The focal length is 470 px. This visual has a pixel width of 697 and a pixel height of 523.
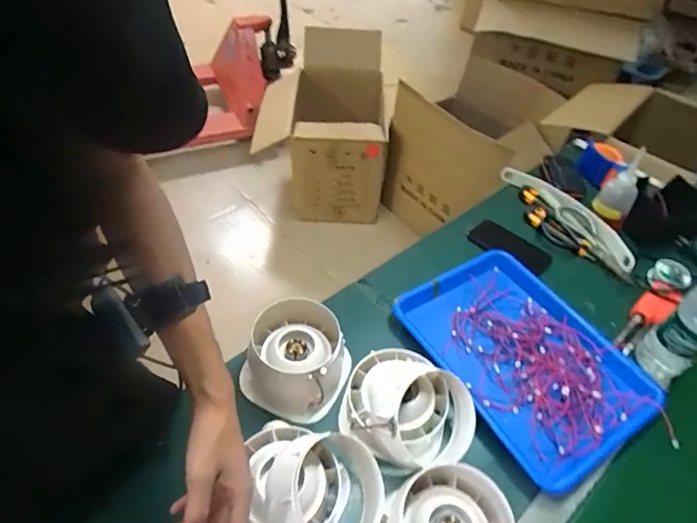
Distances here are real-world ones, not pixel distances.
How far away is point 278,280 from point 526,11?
1340 mm

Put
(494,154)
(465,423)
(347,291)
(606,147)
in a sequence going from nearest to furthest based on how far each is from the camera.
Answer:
(465,423)
(347,291)
(606,147)
(494,154)

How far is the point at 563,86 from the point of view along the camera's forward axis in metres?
1.744

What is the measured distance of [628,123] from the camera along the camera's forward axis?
1409mm

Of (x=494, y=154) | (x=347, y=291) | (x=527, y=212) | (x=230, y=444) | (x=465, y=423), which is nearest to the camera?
(x=230, y=444)

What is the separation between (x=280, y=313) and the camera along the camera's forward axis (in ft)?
2.081

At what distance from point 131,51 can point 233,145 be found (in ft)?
6.310

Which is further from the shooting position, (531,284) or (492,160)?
(492,160)

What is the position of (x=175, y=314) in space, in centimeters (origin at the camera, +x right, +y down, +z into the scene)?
(-15.8, 4.9, 42.7)

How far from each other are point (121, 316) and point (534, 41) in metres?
1.635

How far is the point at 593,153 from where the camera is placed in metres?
1.030

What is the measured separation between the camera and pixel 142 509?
0.502m

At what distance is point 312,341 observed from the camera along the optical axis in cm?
62.7

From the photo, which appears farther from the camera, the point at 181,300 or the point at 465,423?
the point at 465,423

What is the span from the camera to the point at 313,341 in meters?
0.629

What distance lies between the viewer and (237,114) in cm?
215.0

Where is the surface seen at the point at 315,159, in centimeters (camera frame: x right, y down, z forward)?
(-12.5, -38.3, 174.8)

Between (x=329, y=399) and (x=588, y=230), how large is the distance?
1.922ft

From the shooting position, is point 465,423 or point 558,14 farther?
point 558,14

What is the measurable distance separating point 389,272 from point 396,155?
3.446ft

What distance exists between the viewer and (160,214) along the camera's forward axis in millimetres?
427

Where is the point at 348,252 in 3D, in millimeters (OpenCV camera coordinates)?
(-1, -35, 1825)

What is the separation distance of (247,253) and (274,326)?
1.337m
